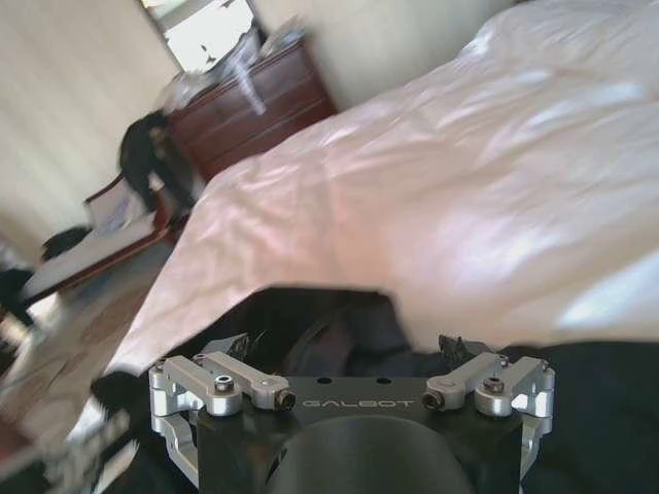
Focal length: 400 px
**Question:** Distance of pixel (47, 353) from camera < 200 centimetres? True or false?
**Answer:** false

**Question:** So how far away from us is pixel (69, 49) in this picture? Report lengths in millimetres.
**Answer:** 3065 millimetres

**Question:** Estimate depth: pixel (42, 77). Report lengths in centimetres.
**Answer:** 315.0 centimetres

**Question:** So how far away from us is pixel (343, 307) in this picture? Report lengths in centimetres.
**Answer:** 43.0 centimetres

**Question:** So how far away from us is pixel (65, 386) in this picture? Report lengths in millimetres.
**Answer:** 2258 millimetres

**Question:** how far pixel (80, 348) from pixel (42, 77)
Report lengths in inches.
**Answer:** 85.5 inches

